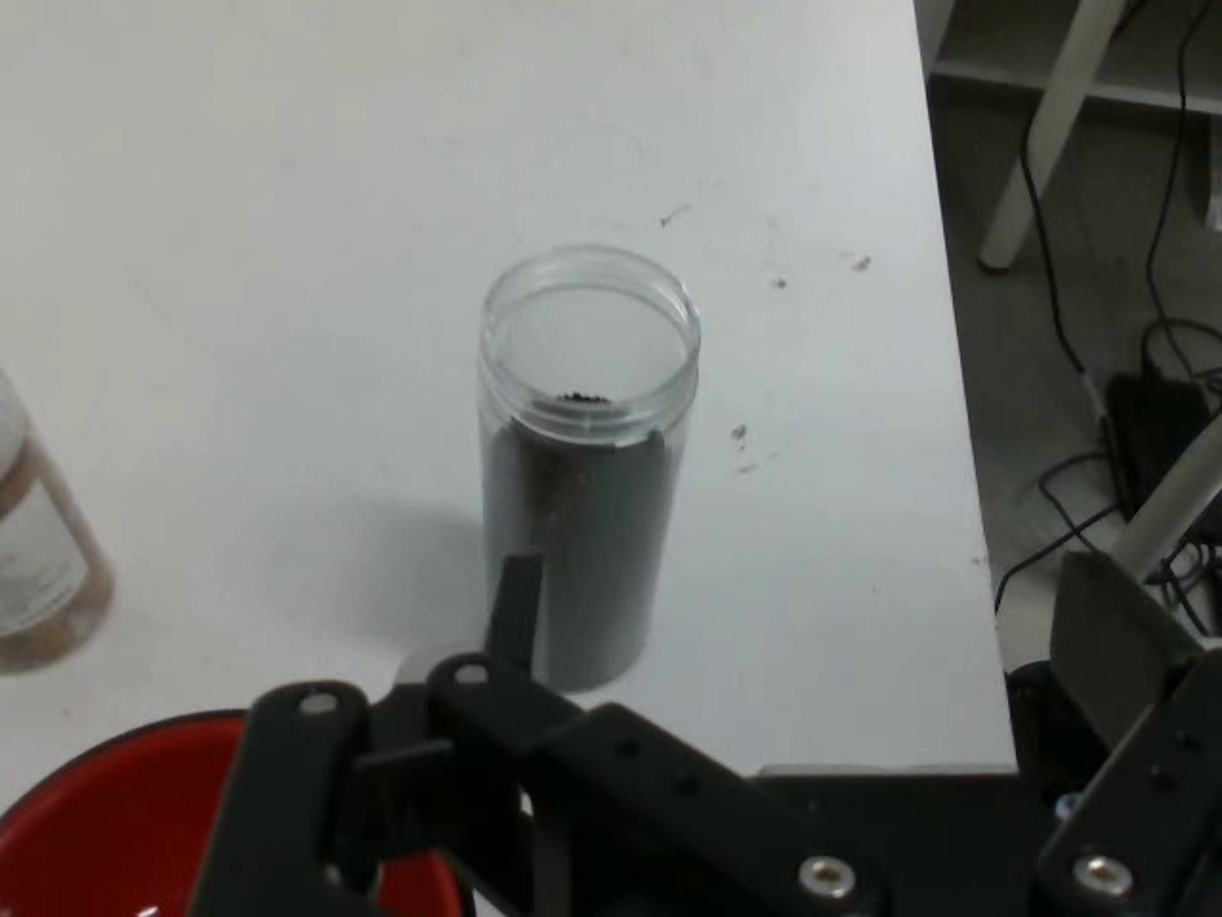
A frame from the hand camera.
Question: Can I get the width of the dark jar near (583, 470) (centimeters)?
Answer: 6.1

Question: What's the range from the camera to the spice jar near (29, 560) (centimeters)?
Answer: 39.3

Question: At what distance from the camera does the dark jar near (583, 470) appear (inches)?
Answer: 12.9

